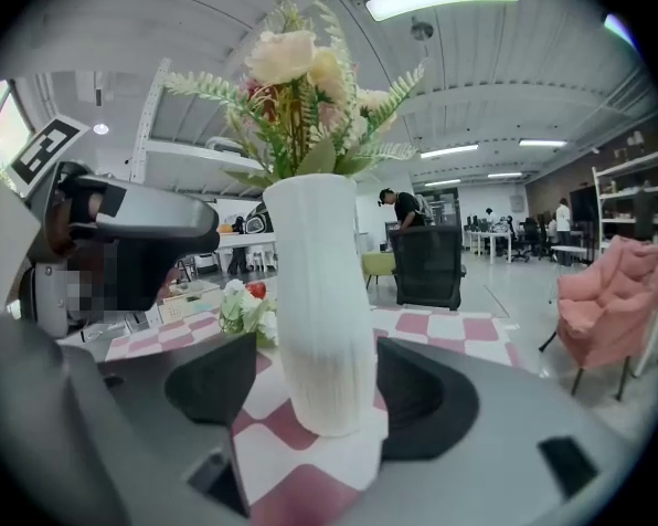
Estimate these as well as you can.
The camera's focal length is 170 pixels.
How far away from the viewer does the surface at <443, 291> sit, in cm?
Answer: 105.2 centimetres
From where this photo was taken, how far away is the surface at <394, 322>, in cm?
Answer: 34.4 centimetres
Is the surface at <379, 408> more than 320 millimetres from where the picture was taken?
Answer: no
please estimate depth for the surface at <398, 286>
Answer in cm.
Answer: 124.5 centimetres
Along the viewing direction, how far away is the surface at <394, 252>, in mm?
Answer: 1173 millimetres
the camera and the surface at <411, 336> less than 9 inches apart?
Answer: no
